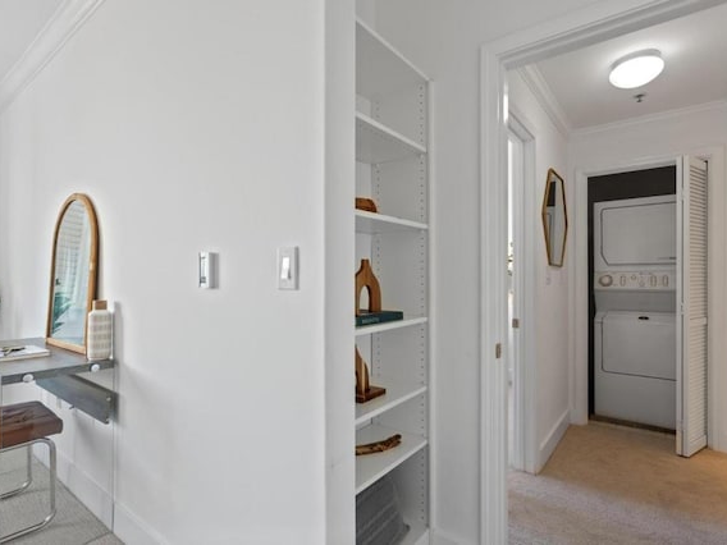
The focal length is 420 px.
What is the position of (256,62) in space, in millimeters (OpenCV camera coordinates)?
(-323, -637, 1267)

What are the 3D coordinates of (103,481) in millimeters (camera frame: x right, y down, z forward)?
(-1249, 1004, 2004)

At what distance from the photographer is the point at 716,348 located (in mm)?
3045

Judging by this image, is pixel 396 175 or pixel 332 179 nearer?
pixel 332 179

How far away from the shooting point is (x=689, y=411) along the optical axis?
2.89m

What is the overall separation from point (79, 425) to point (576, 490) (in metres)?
2.72

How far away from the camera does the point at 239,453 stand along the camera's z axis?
52.1 inches

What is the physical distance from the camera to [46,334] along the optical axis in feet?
7.84

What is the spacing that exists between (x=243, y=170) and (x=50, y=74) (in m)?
2.06

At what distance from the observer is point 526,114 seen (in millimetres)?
2595

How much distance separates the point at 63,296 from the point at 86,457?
2.78 feet

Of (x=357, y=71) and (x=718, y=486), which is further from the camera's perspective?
(x=718, y=486)

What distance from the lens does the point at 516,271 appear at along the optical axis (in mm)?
2716

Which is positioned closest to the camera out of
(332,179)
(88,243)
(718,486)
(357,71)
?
(332,179)

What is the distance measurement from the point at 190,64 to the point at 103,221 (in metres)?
0.93

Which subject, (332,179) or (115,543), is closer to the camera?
(332,179)

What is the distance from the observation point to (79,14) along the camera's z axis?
2082 mm

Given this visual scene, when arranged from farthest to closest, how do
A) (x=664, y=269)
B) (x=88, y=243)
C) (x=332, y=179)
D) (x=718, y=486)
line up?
(x=664, y=269), (x=718, y=486), (x=88, y=243), (x=332, y=179)

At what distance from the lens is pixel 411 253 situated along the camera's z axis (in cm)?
179

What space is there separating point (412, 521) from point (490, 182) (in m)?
1.43

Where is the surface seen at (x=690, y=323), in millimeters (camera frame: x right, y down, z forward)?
(2265, 350, 2905)

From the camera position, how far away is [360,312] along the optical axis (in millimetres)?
1602

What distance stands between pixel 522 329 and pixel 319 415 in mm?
1929
